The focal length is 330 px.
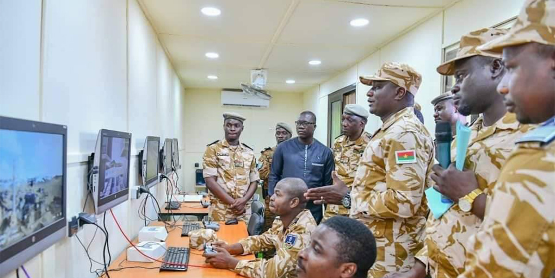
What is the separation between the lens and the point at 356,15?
300cm

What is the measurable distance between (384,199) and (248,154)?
2.13m

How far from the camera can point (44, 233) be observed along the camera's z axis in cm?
103

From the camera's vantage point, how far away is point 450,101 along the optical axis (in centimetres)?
258

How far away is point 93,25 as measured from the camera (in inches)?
66.1

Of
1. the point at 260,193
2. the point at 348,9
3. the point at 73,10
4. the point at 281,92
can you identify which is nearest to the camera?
the point at 73,10

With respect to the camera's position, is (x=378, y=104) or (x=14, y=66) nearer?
(x=14, y=66)

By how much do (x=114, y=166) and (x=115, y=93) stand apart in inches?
23.1

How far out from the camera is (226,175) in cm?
330

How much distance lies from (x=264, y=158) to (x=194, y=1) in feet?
8.03

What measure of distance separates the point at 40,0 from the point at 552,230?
61.2 inches

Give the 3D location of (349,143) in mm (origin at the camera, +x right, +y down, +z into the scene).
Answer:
(674, 45, 3135)

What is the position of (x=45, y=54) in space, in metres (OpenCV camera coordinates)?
(-0.82, -0.30, 1.19)

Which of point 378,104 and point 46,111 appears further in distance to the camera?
point 378,104

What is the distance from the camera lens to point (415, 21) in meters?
3.13

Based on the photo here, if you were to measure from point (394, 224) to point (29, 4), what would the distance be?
1637 millimetres

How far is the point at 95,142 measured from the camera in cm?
168

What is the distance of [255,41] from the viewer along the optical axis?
12.8 feet

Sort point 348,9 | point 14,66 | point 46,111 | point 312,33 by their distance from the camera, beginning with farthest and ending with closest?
point 312,33 > point 348,9 > point 46,111 > point 14,66

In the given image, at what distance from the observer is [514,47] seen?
0.68m

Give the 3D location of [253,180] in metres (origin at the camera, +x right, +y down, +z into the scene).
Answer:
(-0.25, 0.43, 3.44)

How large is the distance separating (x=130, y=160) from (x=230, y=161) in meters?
1.31

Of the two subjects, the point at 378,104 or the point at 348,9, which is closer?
the point at 378,104
